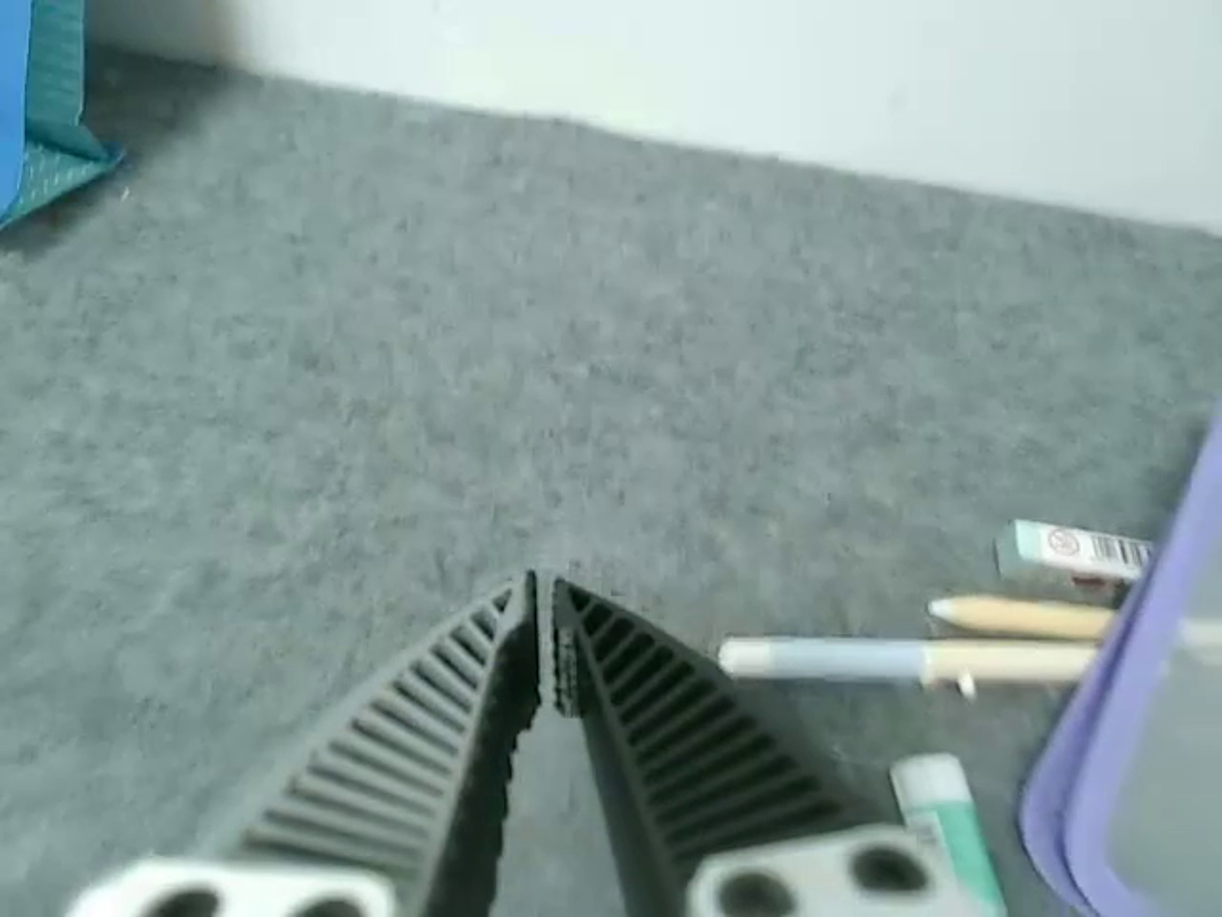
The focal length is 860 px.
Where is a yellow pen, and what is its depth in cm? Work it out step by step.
Location: (1020, 614)
Endpoints: (928, 612), (1109, 622)
Size in the image = sqrt((1109 - 928)**2 + (622 - 612)**2) = 181 px
True size ~ 5.8 cm
Depth = focal length * true size / size in the image = 860 * 5.8 / 181 = 27.6 cm
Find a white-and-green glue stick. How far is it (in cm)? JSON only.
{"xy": [938, 797], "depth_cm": 23.3}
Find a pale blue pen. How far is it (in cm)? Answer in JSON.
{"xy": [860, 661], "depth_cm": 26.4}
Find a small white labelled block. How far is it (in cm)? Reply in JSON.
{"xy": [1075, 553], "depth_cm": 28.9}
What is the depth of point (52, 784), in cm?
23.2
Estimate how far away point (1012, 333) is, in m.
0.375
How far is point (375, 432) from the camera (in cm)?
31.2
